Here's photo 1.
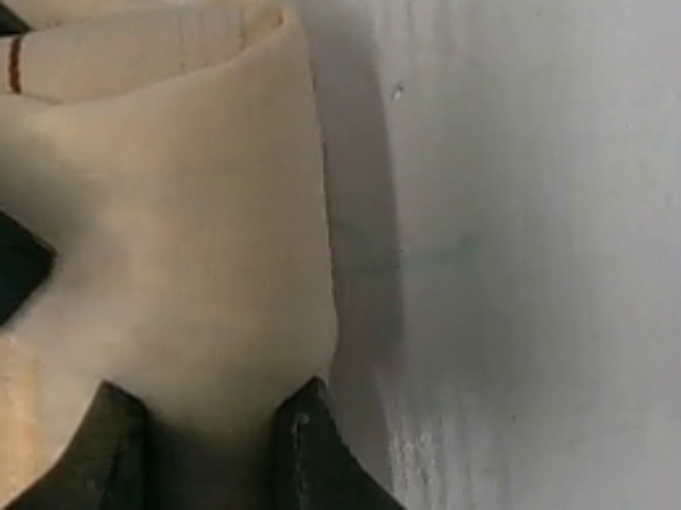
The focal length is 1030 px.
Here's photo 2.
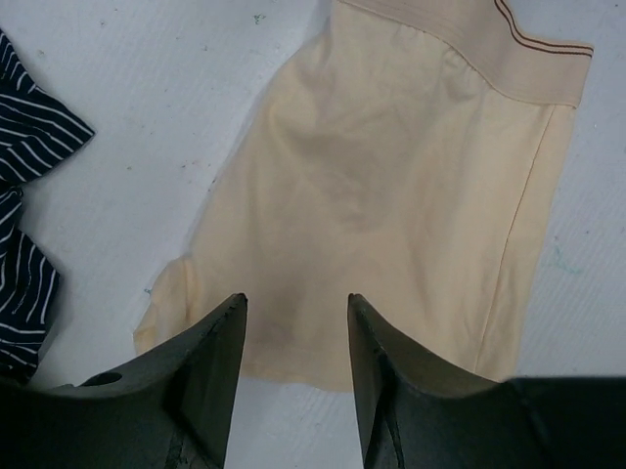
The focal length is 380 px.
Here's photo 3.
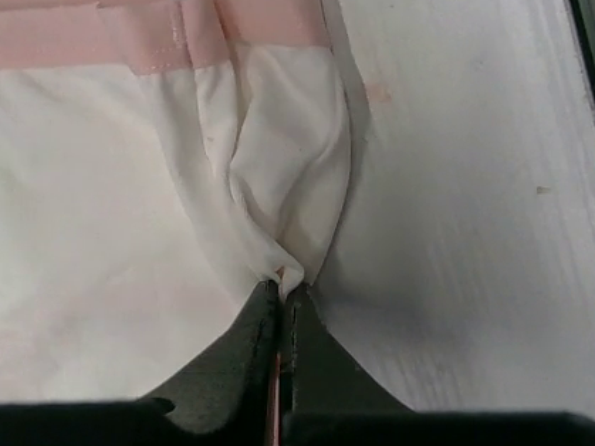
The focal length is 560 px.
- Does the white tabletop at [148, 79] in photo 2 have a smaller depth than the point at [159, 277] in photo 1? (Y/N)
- N
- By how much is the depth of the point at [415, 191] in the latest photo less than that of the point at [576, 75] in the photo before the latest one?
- 79 millimetres
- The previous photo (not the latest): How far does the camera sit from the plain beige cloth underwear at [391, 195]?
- approx. 211 millimetres
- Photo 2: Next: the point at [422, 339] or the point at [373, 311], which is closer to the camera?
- the point at [373, 311]
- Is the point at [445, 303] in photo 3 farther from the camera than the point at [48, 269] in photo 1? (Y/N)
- Y
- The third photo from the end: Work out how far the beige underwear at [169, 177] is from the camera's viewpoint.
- approx. 120 millimetres
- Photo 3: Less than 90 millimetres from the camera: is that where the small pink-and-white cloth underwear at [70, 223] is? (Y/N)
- N
